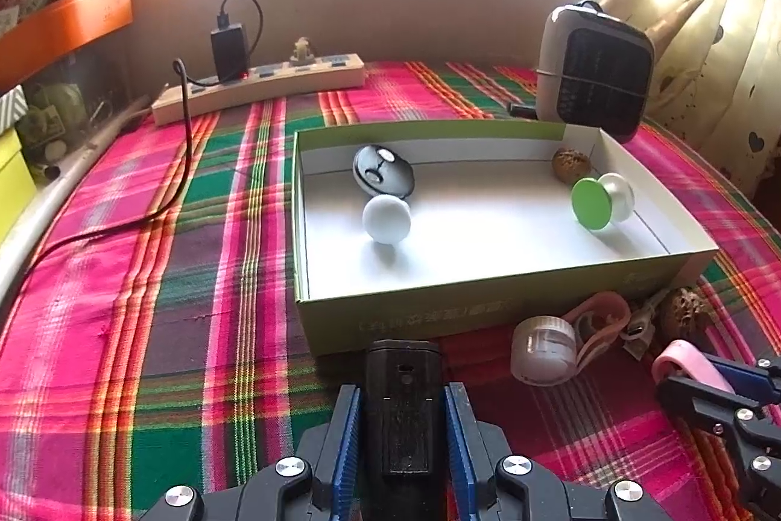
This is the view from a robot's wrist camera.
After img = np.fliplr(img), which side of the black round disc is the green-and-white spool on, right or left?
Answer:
Left.
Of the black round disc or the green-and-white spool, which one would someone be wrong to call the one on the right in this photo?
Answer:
The black round disc.
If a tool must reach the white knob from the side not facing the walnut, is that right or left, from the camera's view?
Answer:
Left.
